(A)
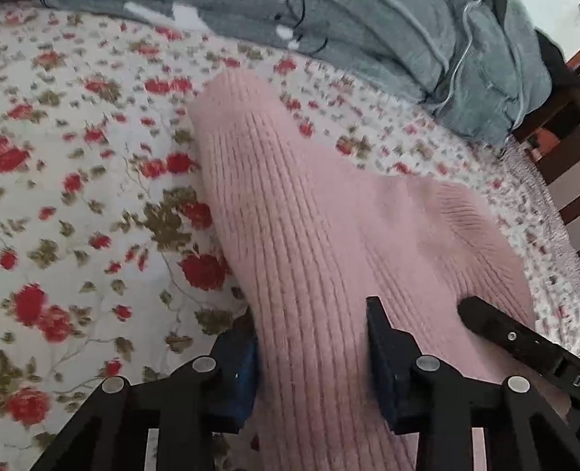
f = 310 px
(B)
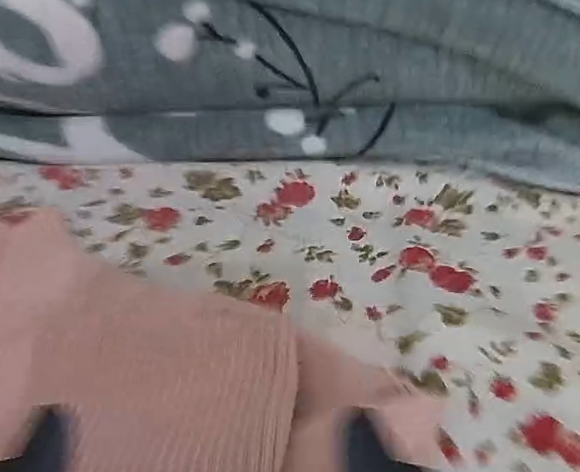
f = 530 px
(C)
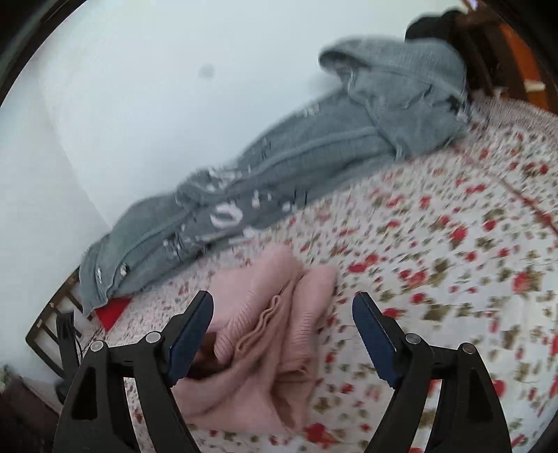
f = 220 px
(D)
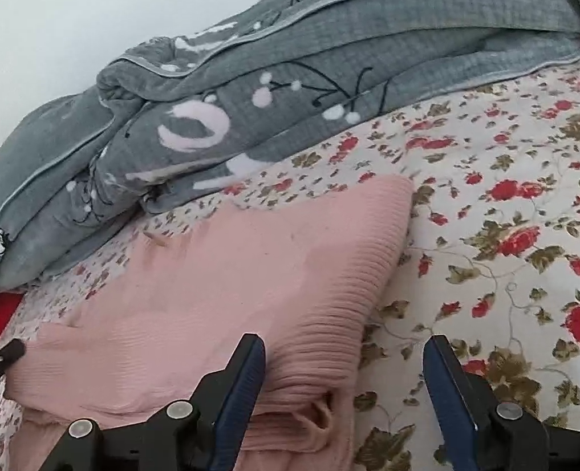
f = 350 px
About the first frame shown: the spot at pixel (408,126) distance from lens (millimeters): 401
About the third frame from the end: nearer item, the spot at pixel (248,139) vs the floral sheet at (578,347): floral sheet at (578,347)
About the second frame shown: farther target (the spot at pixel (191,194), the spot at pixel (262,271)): spot at pixel (191,194)
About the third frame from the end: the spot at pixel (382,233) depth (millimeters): 272
